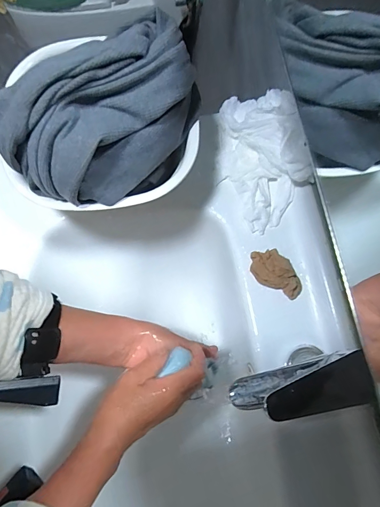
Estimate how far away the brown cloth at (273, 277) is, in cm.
45.9
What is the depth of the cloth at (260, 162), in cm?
50.8
